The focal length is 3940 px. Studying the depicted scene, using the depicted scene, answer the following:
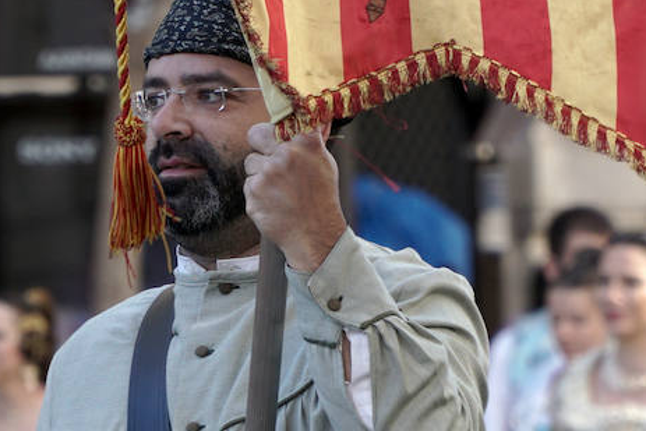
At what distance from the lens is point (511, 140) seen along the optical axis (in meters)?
26.0

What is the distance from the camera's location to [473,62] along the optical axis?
5.66 meters

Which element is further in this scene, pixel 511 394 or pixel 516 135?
pixel 516 135

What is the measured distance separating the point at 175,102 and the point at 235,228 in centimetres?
24

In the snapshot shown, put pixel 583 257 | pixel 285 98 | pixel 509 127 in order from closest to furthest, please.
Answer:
pixel 285 98, pixel 583 257, pixel 509 127

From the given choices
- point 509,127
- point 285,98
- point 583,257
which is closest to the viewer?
point 285,98

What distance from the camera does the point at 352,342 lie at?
17.6 ft

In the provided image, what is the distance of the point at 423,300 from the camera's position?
5.86 m

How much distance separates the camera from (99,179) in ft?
79.3

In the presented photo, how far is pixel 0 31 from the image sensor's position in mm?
23080

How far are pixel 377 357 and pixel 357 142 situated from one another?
18.8 metres

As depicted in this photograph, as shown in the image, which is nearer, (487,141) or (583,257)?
(583,257)

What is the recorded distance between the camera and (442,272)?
19.7 feet

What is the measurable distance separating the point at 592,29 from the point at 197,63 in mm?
724

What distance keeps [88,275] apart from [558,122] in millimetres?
20730

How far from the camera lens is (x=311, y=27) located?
5.47 meters

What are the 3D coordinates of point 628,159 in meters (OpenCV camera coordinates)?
(0.44, -0.08, 5.62)

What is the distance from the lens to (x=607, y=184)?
95.9 feet

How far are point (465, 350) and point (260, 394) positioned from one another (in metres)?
0.37

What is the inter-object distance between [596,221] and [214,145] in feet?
34.4

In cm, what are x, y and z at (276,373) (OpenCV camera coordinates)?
(-7, 22, 559)

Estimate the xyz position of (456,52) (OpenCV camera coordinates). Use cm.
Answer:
(19, -23, 567)
